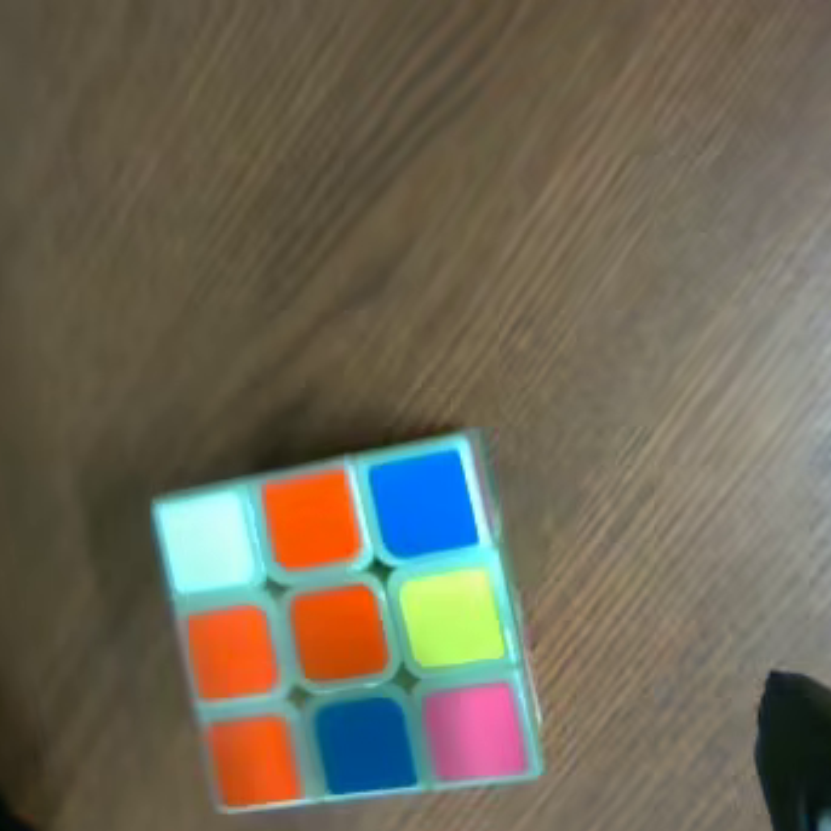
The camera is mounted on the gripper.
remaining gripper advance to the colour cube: 32mm.
